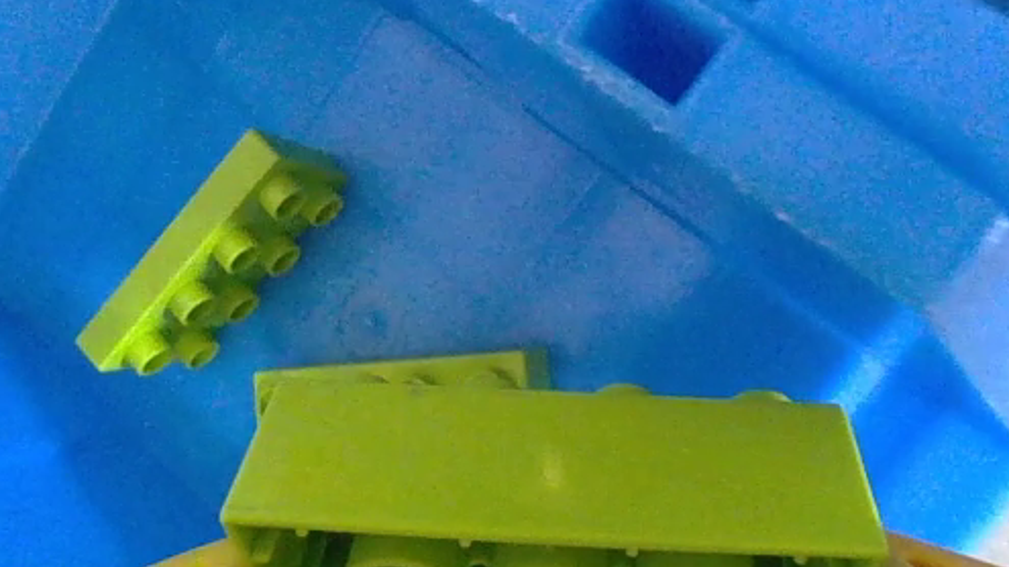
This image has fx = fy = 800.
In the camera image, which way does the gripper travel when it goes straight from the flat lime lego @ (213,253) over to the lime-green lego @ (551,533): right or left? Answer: right
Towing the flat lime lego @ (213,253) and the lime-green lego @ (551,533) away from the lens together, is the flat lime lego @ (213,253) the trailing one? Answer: no
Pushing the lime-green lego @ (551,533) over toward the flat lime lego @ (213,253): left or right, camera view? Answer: left
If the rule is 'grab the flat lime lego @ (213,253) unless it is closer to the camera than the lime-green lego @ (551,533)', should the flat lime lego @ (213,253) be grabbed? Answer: yes
